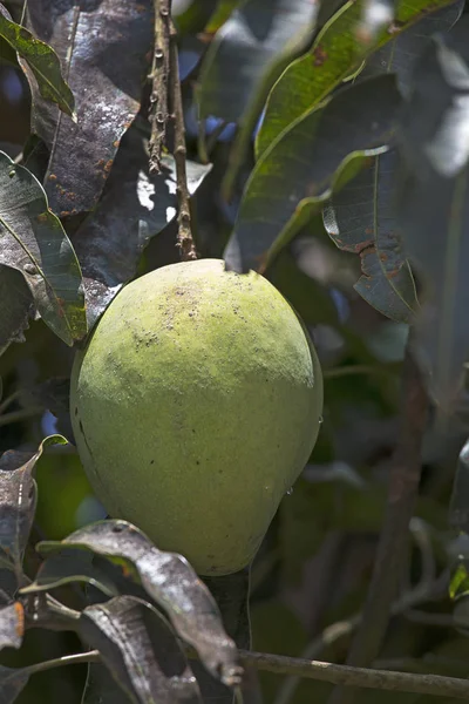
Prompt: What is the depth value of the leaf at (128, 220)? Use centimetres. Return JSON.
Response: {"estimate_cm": 70.3}

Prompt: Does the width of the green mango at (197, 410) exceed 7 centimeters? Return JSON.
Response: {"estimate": true}

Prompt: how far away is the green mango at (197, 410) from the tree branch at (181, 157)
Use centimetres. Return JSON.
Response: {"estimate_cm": 14.4}

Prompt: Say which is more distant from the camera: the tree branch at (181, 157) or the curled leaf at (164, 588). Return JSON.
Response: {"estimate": "tree branch"}

